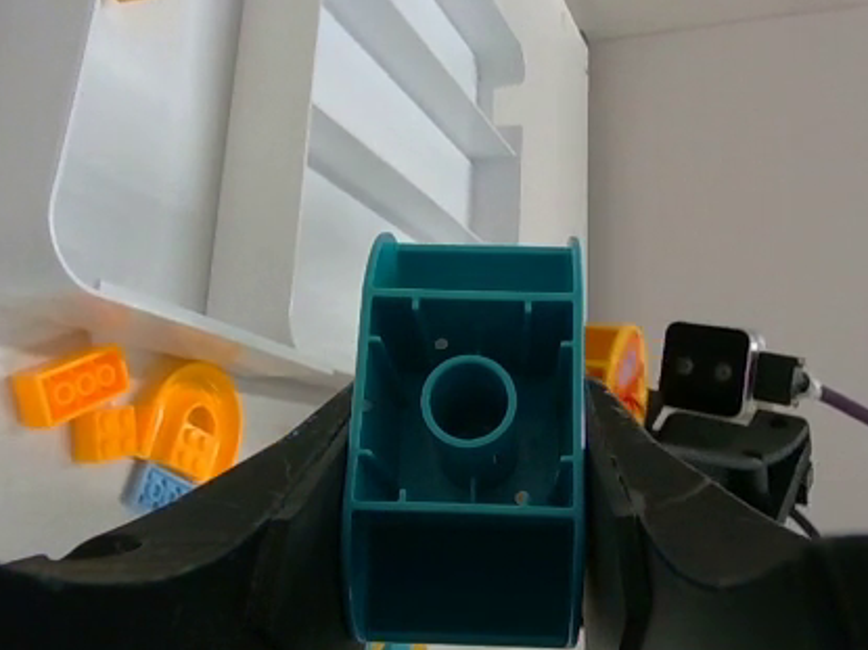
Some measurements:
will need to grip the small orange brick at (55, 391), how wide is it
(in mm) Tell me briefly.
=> The real width of the small orange brick at (55, 391) is roughly 18 mm.
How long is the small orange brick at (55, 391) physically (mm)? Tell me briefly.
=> The longest visible dimension of the small orange brick at (55, 391) is 34 mm.
